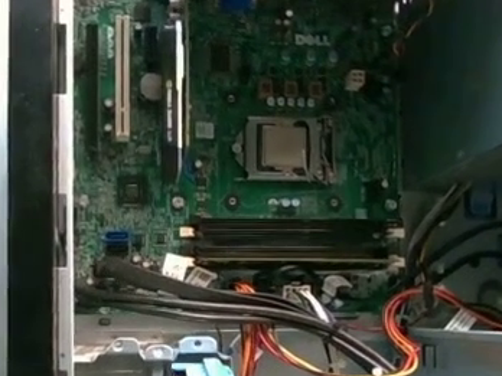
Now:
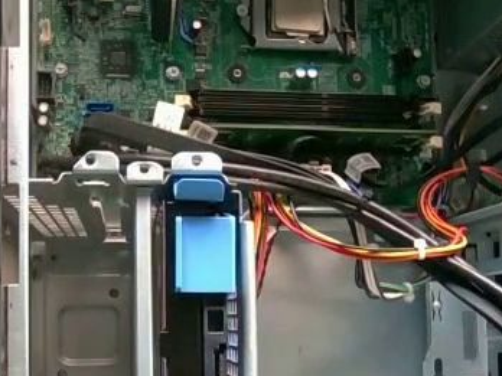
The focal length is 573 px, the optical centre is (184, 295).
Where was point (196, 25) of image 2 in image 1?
[198, 164]
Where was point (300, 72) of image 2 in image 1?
[286, 201]
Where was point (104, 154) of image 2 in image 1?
[129, 340]
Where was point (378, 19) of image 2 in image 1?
[353, 151]
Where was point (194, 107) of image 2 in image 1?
[196, 236]
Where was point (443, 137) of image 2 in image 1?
[406, 257]
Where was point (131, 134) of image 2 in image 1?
[146, 282]
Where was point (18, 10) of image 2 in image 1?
[65, 239]
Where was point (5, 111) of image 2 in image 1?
[56, 317]
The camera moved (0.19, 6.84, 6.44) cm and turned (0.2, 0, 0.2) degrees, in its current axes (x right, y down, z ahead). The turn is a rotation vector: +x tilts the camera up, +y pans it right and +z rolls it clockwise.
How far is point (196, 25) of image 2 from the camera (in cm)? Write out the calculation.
In image 1: (198, 164)
Lens distortion: small
Corrected for the turn = (198, 164) rotated by (-0.2, 0, -0.2) degrees = (198, 166)
Parallax in y = 166 - 25 = 141 px
Pixels from centre = 166 - 295 = -129 px
Depth = (focal length · move down - pixels from centre · move ahead) / parallax = (573 · 6.84 - (-129) · 6.44) / 141 = (3919.32 - (-830.76)) / 141 = 4750.08 / 141 = 33.7 cm
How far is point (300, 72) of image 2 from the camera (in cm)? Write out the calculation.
In image 1: (286, 201)
Lens distortion: small
Corrected for the turn = (286, 201) rotated by (-0.2, 0, -0.2) degrees = (286, 203)
Parallax in y = 203 - 72 = 131 px
Pixels from centre = 203 - 295 = -92 px
Depth = (focal length · move down - pixels from centre · move ahead) / parallax = (573 · 6.84 - (-92) · 6.44) / 131 = (3919.32 - (-592.48)) / 131 = 4511.8 / 131 = 34.4 cm
